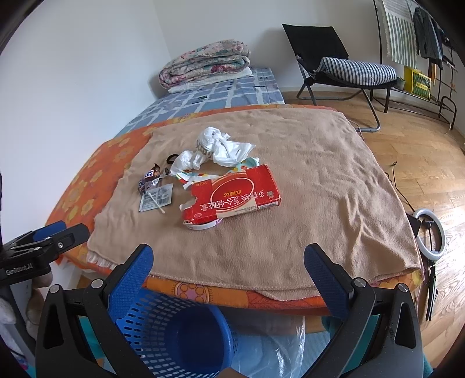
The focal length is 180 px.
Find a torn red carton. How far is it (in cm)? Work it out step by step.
Pixel: (249, 190)
Endpoints: (183, 209), (275, 183)
Span in the image = √((275 − 183)² + (209 − 183)²) = 96 px
Real span ≈ 14.9 cm
Distance = focal length × real span ÷ span in the image = 180 × 14.9 ÷ 96 = 27.9 cm
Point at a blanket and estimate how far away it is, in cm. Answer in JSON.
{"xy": [228, 55], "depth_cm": 102.3}
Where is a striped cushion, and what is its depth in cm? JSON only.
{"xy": [356, 72], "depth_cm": 59.5}
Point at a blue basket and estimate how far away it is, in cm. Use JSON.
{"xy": [180, 338], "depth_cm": 38.8}
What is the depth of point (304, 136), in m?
0.39
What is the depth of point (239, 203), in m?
0.26
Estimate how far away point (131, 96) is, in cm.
102.4
